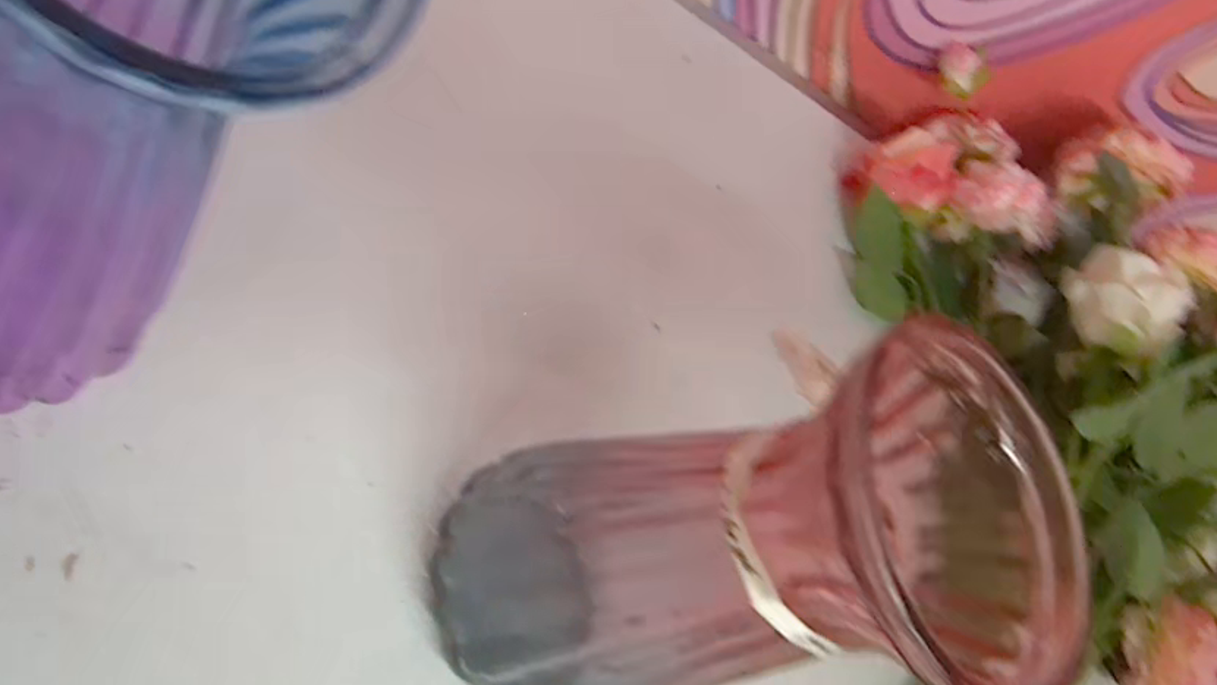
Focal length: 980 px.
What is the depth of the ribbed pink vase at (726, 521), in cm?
33.3
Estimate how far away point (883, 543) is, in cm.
23.2
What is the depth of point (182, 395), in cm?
37.0
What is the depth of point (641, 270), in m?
0.534
